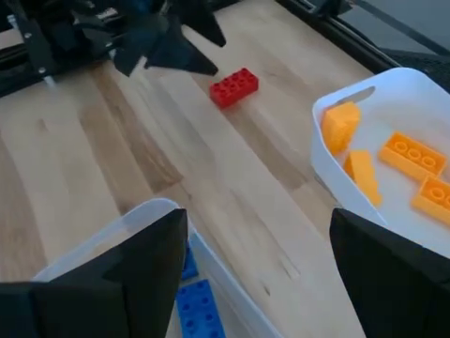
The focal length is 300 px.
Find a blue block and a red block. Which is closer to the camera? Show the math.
Blue block: pixel (196, 306), depth ~ 25.7 cm
Red block: pixel (238, 84), depth ~ 42.1 cm
Depths: 25.7 < 42.1
Closer: blue block
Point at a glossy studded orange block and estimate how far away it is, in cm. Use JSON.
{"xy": [340, 121], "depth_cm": 31.4}
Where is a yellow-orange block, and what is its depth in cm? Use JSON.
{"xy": [442, 201], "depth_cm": 30.4}
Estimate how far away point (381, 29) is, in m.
1.877
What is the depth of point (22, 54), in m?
0.486
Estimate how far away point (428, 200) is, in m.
0.304
